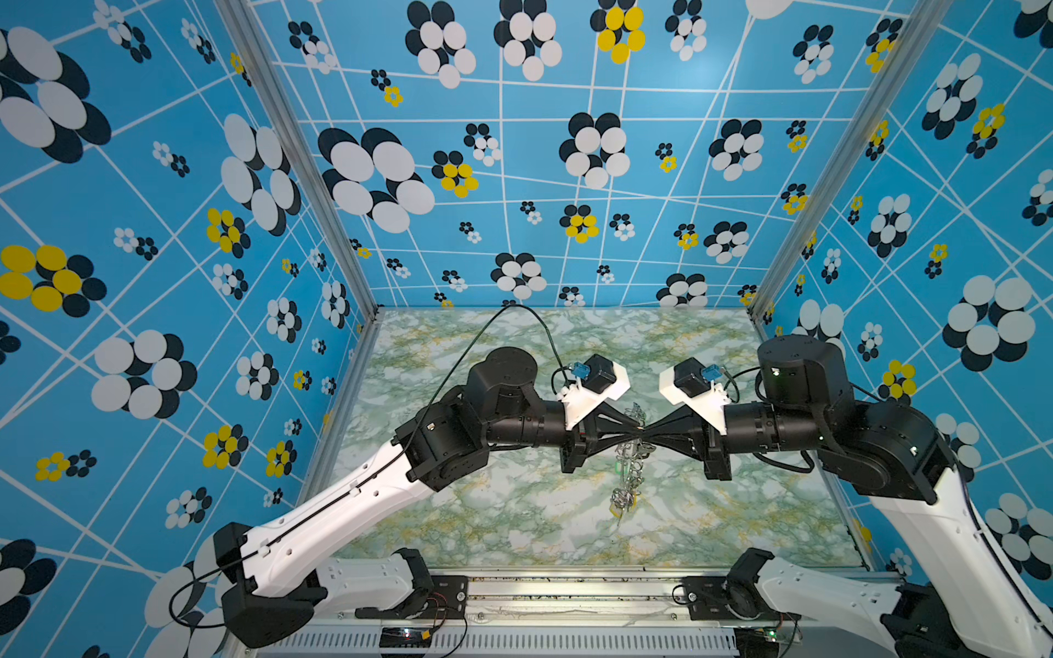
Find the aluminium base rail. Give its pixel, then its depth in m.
(509, 615), 0.734 m
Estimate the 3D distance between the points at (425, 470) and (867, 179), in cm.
103.7
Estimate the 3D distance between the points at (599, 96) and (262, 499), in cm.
106.0
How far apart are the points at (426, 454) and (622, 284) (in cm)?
91.9
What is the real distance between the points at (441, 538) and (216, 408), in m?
0.471
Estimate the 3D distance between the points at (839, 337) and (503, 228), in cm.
84.6
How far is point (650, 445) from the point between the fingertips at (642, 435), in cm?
2.2
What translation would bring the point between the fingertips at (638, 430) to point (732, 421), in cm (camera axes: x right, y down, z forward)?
9.0, -2.4, -6.6
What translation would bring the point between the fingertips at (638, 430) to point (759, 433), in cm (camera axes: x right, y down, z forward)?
11.3, -1.4, -8.0
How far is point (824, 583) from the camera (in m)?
0.552
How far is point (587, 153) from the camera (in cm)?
90.6
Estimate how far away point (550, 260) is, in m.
1.137
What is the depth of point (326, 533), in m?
0.397
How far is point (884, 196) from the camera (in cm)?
80.4
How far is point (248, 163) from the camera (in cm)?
75.3
